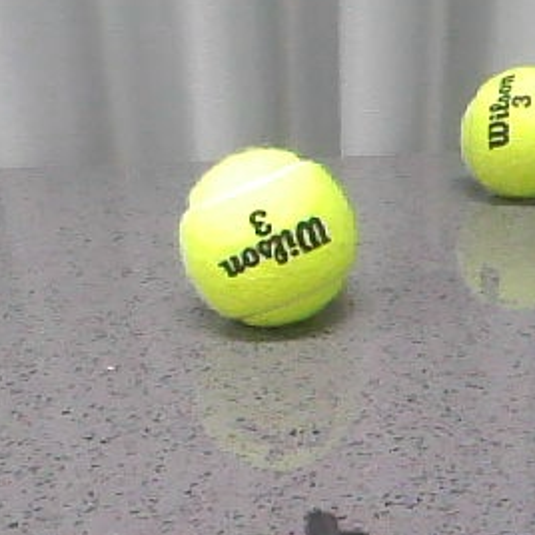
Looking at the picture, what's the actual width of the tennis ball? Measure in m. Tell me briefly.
The tennis ball: about 0.067 metres.
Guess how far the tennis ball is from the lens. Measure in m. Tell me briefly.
The camera is 0.356 metres from the tennis ball.
